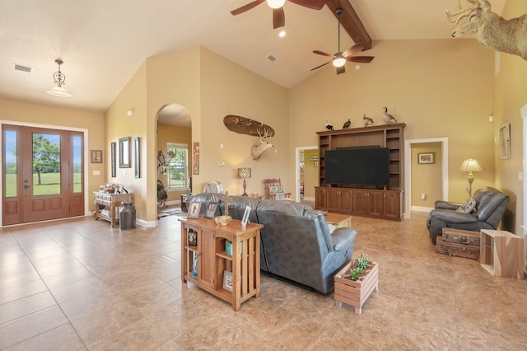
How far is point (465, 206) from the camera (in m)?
4.04
